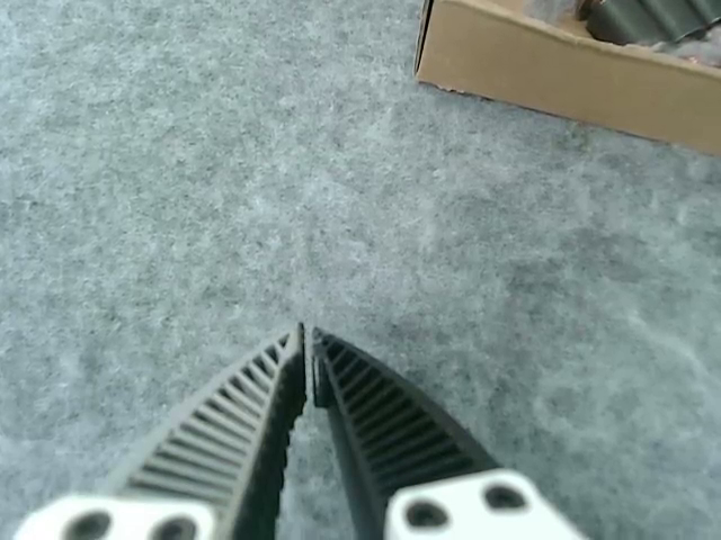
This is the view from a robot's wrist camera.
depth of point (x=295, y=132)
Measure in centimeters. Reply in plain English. Point (x=295, y=132) has a depth from the camera of 18.7cm.
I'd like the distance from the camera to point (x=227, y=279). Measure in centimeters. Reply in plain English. From where the picture was taken, point (x=227, y=279) is about 16.9cm away.
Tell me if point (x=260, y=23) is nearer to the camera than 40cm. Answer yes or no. yes
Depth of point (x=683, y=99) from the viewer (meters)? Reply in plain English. Relative to the camera, point (x=683, y=99) sits at a depth of 0.170m.
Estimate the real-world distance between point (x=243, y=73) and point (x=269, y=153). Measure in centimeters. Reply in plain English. Going straight from point (x=243, y=73) to point (x=269, y=153) covers 3.8cm.
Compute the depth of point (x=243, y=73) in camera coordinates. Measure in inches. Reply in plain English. From where the picture was taken, point (x=243, y=73) is about 7.7in away.
